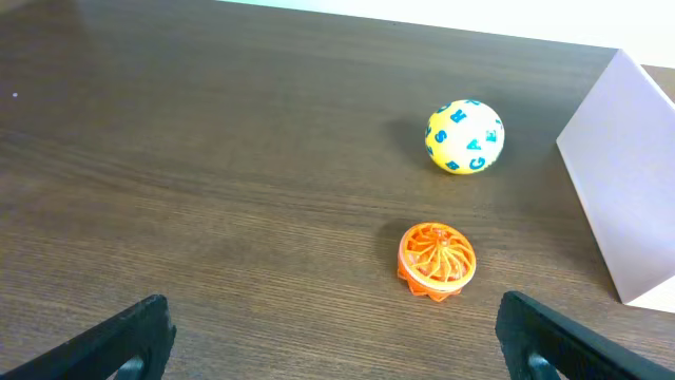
required jaw opening for the ball at [465, 128] = 6.3 cm
width (the orange ridged disc at [437, 257]) = 5.1 cm
closer one (the ball at [465, 128], the orange ridged disc at [437, 257]) = The orange ridged disc
